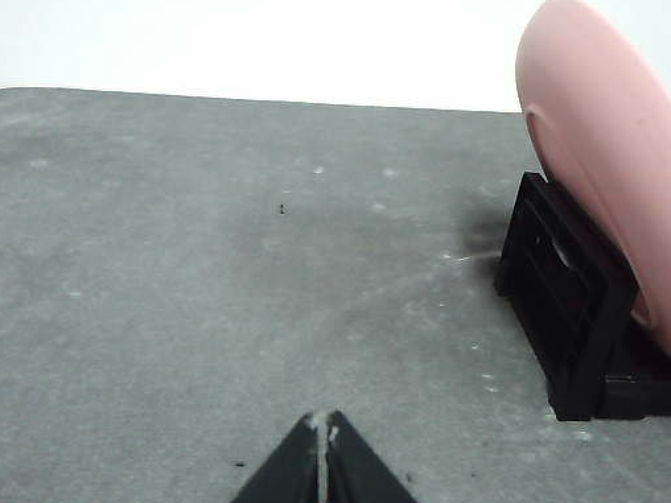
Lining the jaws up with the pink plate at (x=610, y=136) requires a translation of 10.5 cm to the right and 4.6 cm up.
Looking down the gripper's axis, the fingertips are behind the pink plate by 12.4 cm.
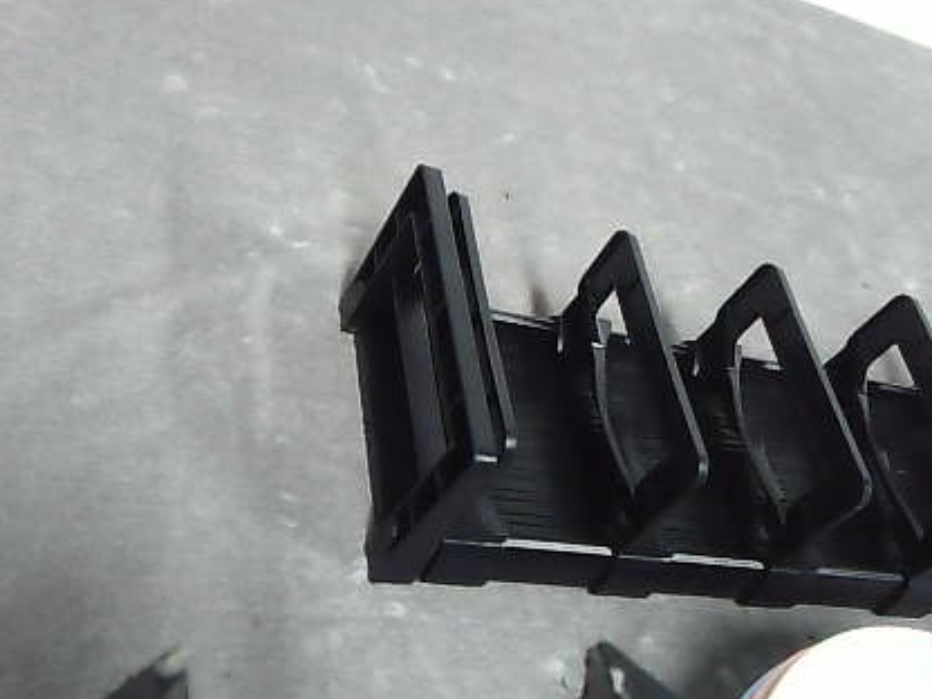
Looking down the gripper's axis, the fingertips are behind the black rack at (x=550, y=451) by 27.2 cm.
